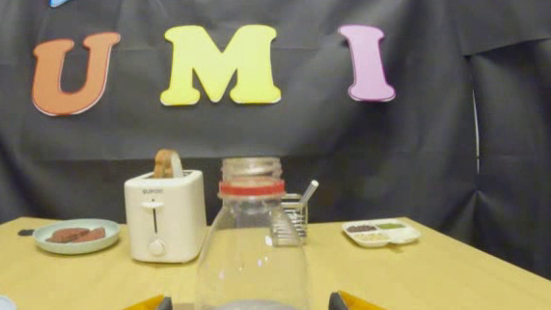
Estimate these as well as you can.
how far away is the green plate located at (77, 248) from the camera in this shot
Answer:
0.472 m
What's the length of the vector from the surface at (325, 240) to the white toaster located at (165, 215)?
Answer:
0.327 m
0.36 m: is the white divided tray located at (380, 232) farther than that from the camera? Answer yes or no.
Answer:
yes
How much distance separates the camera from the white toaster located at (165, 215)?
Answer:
0.486 m
